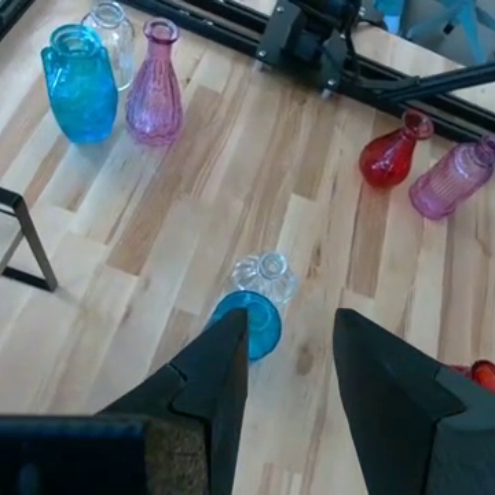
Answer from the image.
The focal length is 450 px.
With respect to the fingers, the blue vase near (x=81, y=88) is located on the left.
